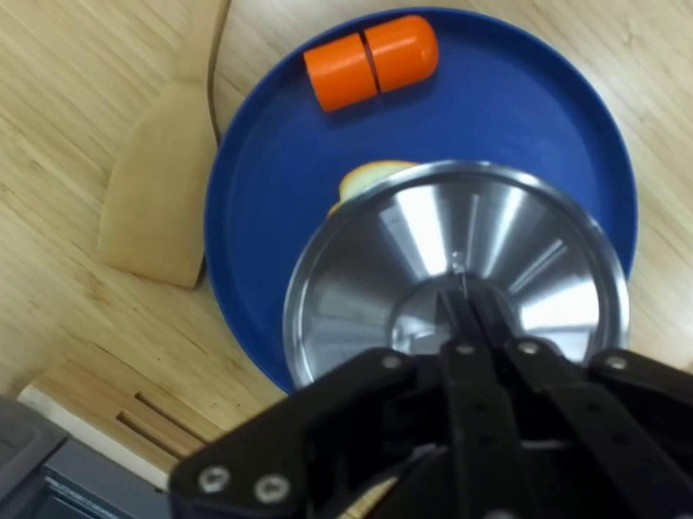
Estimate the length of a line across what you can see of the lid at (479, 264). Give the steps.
Actual size ≈ 11.0 cm
Endpoints: (289, 282), (614, 252)
Size in pixels = √((614 - 289)² + (282 - 252)²) = 326 px
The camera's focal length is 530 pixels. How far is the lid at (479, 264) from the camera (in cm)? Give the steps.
Distance from the camera = focal length · actual size / size in pixels = 530 · 11.0 / 326 = 17.9 cm
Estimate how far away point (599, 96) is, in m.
0.294
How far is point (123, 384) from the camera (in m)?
0.336
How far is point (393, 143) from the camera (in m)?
0.311
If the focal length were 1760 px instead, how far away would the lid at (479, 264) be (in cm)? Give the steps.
Distance from the camera = focal length · actual size / size in pixels = 1760 · 11.0 / 326 = 59.4 cm
